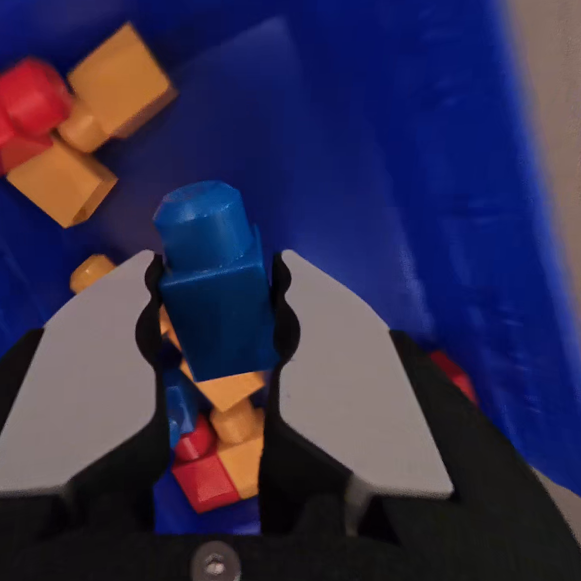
Prompt: What's farther from the viewpoint: pixel (480, 218) or pixel (172, 321)?
Response: pixel (480, 218)

Prompt: What's farther from the viewpoint: pixel (427, 137) or pixel (569, 219)?
Response: pixel (569, 219)

Prompt: What's farther from the viewpoint: pixel (306, 23) or pixel (421, 329)?
Response: pixel (421, 329)

Prompt: What's the range from the camera to pixel (381, 471) (centimetres)? Leave out the unit.
Response: 6.8

